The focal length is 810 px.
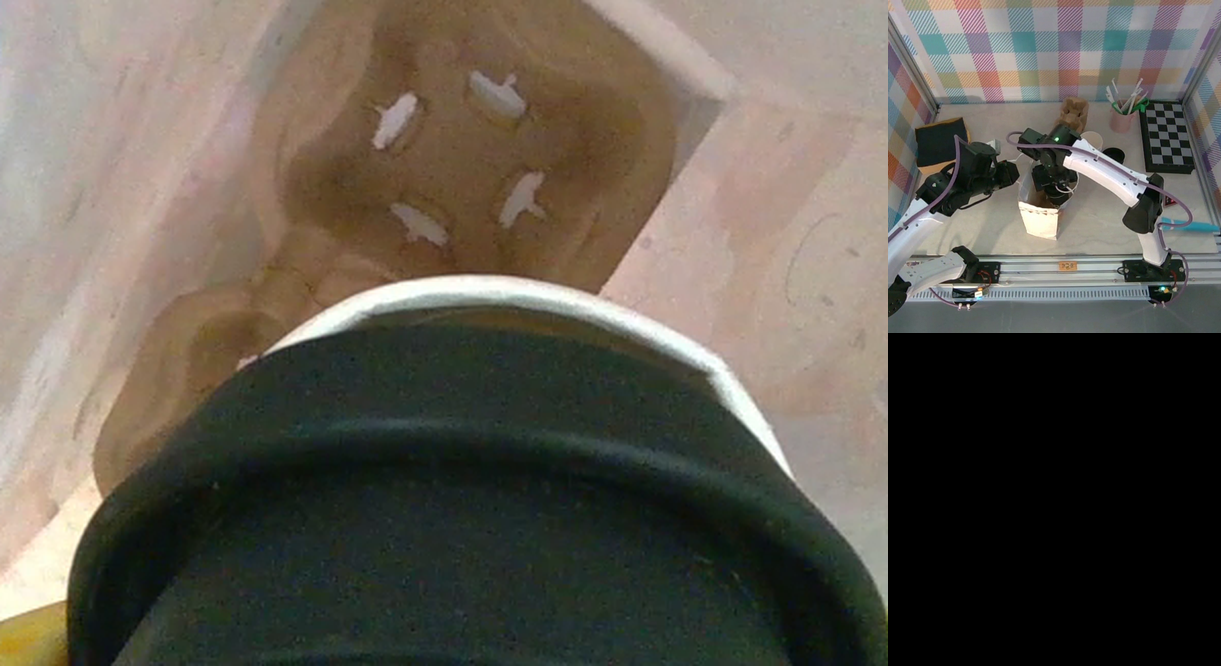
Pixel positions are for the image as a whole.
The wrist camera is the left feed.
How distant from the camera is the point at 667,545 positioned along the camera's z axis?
6.3cm

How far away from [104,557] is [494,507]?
3.6 cm

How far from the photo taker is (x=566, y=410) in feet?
0.22

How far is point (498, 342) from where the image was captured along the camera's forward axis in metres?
0.08

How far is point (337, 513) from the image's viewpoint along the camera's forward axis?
63 mm

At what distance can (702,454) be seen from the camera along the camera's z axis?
0.07m

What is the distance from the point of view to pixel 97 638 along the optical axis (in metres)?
0.08

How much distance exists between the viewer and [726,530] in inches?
2.68

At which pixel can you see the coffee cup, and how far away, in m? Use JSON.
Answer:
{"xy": [481, 545], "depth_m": 0.058}

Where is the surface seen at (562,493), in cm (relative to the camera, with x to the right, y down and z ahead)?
(0.9, 1.3, 6.4)

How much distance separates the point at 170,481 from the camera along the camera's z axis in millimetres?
67

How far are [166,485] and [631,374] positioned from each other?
0.04 meters

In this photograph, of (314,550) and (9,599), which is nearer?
(314,550)

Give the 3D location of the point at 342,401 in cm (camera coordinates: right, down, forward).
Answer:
(-0.8, 0.6, 6.7)

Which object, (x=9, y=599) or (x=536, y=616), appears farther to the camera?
(x=9, y=599)

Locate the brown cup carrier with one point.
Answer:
[460,156]

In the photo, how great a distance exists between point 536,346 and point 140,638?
0.137 ft

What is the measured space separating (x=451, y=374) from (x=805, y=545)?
3.3 cm
